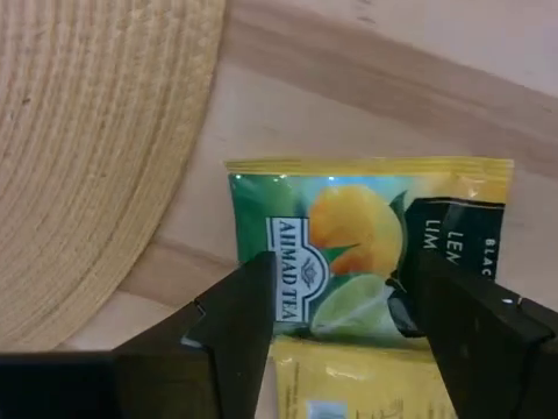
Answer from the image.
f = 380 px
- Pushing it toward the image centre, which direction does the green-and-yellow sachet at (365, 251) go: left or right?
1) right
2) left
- 2)
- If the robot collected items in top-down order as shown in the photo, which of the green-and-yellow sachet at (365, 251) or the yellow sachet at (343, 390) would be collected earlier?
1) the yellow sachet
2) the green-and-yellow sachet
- 2)
